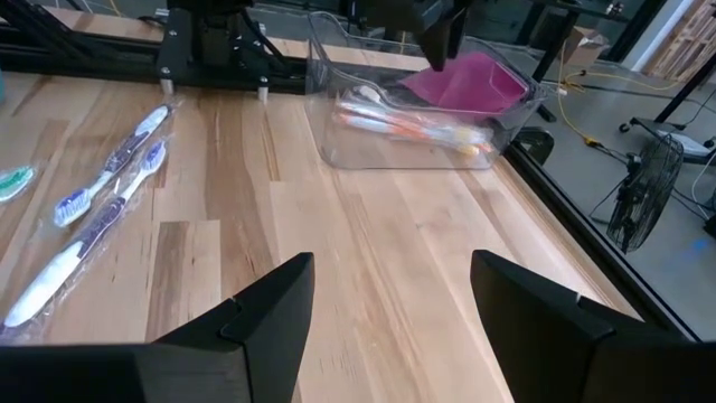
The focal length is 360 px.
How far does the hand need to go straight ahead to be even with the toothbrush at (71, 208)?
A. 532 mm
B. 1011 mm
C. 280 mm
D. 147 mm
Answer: D
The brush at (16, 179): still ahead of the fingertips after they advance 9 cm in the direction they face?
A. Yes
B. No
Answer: A
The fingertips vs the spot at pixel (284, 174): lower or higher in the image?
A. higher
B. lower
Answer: B
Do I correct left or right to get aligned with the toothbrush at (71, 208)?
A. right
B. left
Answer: B
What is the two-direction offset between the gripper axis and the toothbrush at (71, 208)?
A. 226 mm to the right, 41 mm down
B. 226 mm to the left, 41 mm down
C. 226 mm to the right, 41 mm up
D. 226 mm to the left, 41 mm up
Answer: B
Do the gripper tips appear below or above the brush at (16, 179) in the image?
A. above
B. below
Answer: B
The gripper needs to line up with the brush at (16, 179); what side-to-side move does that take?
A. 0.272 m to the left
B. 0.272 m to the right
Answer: A
